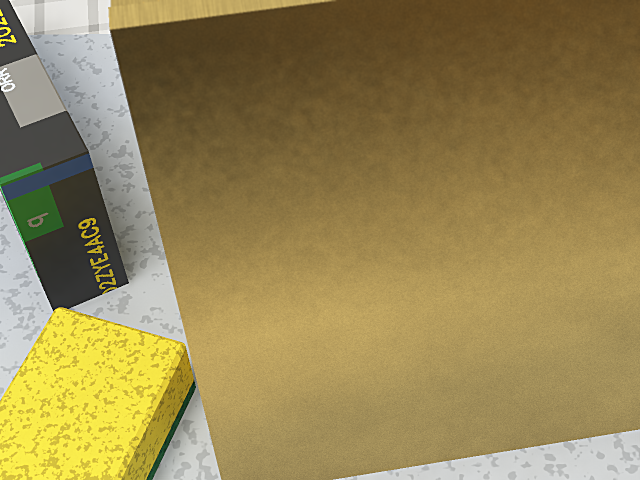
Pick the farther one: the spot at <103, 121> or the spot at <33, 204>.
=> That would be the spot at <103, 121>.
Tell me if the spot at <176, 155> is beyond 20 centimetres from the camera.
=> Yep
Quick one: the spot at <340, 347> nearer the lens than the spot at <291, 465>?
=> Yep
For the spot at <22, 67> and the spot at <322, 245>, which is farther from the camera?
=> That would be the spot at <22, 67>.
